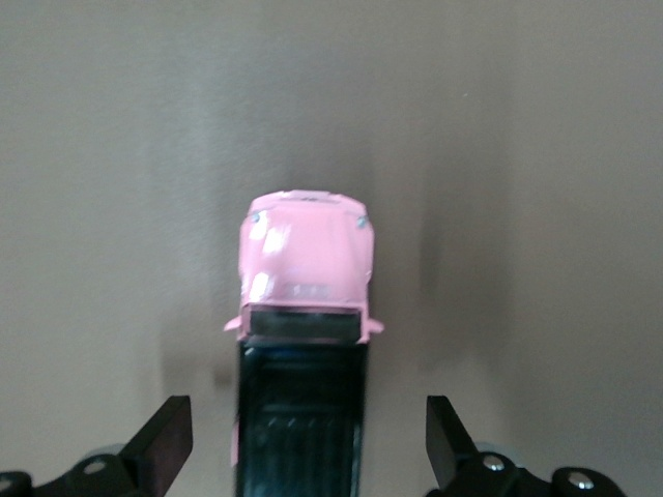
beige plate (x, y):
not in this picture
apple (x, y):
not in frame
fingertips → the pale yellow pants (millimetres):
not in this picture
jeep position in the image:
column 307, row 268
